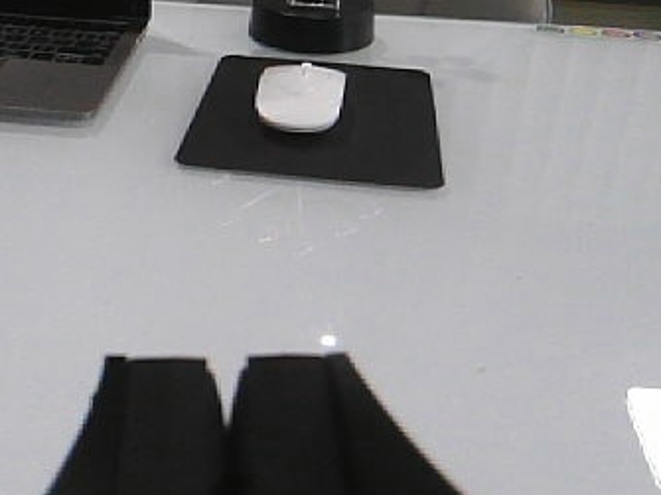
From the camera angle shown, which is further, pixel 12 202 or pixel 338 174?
pixel 338 174

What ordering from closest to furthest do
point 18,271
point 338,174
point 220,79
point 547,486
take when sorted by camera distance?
1. point 547,486
2. point 18,271
3. point 338,174
4. point 220,79

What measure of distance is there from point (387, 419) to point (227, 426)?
0.017 meters

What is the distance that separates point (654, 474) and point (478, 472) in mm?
67

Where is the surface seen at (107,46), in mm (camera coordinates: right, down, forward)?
(-176, -159, 747)

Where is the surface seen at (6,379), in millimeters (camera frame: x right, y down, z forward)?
(-134, 55, 398)

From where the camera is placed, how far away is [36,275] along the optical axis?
18.42 inches

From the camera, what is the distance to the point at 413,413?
41.1cm

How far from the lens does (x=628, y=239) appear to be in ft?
1.847

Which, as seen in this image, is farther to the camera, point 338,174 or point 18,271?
point 338,174

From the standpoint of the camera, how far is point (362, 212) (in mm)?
560

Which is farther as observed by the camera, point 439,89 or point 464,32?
point 464,32

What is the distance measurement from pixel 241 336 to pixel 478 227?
17.5 centimetres

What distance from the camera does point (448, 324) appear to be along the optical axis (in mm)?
471

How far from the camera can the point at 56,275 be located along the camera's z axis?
0.470 m

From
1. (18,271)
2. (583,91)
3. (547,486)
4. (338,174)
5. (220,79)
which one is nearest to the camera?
(547,486)

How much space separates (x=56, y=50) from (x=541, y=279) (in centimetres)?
41.7

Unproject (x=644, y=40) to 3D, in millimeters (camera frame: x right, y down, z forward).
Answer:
(276, -185, 897)

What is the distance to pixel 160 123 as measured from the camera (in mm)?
646

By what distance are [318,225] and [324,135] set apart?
12.5 centimetres

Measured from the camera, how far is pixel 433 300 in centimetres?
48.7

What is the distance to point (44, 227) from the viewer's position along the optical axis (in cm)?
50.8

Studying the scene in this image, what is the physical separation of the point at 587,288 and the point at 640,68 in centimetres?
37.8
